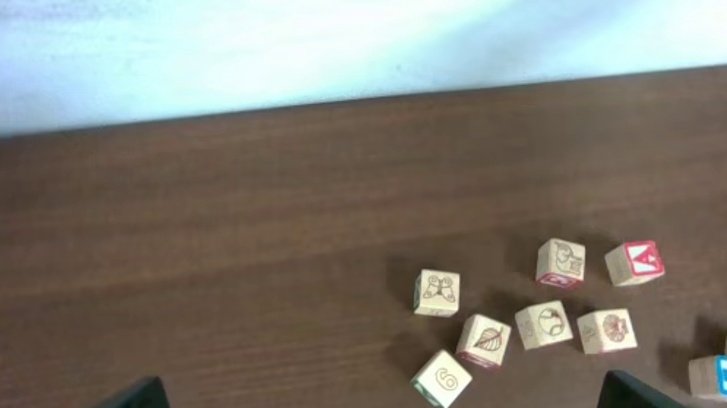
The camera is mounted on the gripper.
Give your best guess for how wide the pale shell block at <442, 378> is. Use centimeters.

3.4cm

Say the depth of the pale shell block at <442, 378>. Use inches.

13.6in

